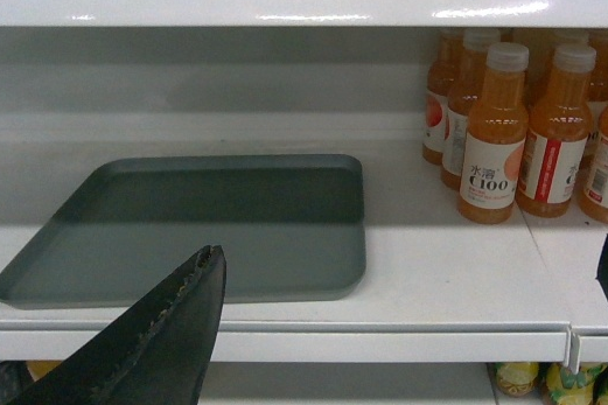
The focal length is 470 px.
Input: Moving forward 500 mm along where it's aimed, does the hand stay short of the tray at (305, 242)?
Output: No.
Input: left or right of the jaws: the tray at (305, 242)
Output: left
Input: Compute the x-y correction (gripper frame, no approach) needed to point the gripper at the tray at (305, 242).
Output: Left: 83 mm, down: 256 mm.
